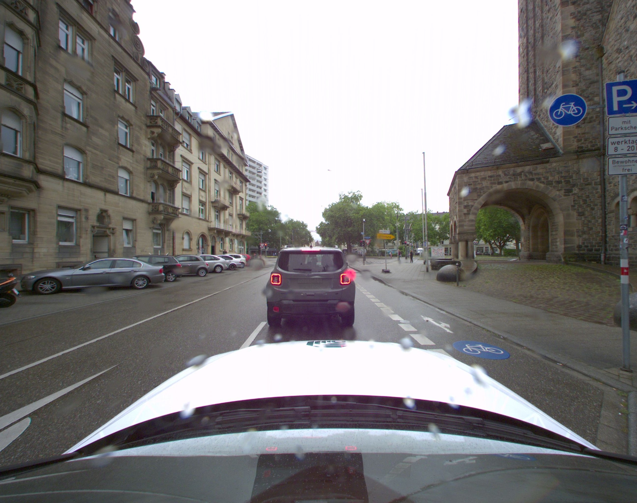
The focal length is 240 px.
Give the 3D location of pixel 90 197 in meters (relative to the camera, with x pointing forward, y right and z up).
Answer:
(14.78, -14.43, 3.23)

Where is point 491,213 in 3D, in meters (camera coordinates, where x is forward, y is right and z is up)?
(57.21, 40.52, 8.65)

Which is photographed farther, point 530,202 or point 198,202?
point 198,202

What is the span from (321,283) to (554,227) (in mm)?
18217

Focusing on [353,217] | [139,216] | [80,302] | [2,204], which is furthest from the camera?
[353,217]

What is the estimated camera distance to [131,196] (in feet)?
59.7

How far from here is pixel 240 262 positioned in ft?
76.1

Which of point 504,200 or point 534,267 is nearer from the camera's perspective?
point 534,267

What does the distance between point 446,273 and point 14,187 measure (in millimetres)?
19739

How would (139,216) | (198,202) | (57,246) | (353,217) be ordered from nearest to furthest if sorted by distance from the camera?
(57,246) < (139,216) < (198,202) < (353,217)

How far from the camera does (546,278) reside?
992 centimetres

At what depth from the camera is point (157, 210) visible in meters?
19.9

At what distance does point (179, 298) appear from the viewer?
860 cm

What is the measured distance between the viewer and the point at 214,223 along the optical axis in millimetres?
32506

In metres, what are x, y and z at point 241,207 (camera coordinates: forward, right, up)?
(44.36, -15.10, 7.74)

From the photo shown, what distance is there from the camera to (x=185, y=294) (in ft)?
31.3

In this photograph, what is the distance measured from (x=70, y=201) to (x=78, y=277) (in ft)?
24.2

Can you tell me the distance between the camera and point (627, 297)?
4.59 m

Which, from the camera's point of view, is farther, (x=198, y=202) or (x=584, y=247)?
(x=198, y=202)

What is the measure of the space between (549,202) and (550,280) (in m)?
8.56

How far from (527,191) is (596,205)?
10.6 ft

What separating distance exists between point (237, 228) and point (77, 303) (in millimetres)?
34205

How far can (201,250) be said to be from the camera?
97.6 ft
